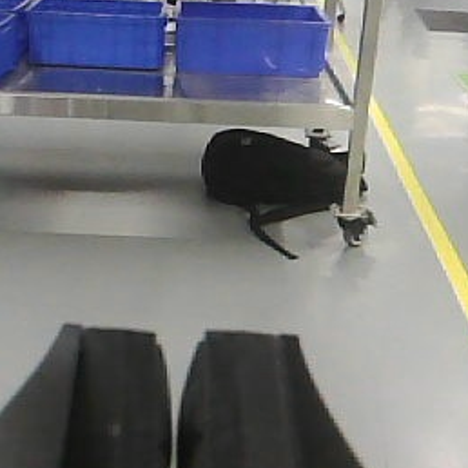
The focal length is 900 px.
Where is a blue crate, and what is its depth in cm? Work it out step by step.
Location: (222, 39)
Edge pixels: (176, 35), (327, 42)
Size in the image = √((327 - 176)² + (42 - 35)²) = 151 px
Actual size ≈ 43.4 cm
Distance = focal length · actual size / size in the image = 900 · 43.4 / 151 = 258.7 cm
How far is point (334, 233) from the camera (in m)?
2.50
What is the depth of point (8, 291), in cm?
211.5
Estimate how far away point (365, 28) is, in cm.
222.8
